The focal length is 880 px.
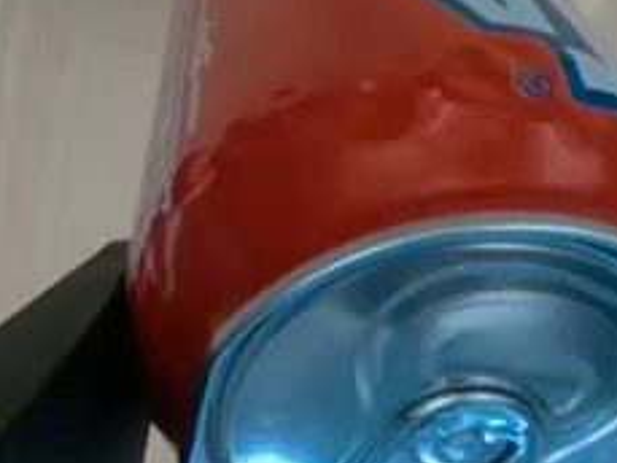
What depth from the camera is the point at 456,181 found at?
0.234 ft

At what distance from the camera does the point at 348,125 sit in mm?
74

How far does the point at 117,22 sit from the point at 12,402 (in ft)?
0.524

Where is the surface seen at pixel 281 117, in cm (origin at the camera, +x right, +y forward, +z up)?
(-0.2, 7.7, 1.0)

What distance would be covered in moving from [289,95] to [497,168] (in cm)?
2.0

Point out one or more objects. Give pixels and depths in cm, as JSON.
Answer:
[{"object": "orange soda can", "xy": [445, 337], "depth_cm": 7.8}]

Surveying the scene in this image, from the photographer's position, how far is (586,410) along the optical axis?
84 mm

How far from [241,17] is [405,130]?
3.3 cm

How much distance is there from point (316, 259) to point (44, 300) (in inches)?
1.30

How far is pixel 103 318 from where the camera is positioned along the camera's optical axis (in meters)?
0.087

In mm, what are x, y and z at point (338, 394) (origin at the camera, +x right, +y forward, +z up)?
(3, 80, -14)

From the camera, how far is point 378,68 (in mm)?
78

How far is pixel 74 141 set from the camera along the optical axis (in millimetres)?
224

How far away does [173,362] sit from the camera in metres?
0.079

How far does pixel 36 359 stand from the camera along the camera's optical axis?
0.076m
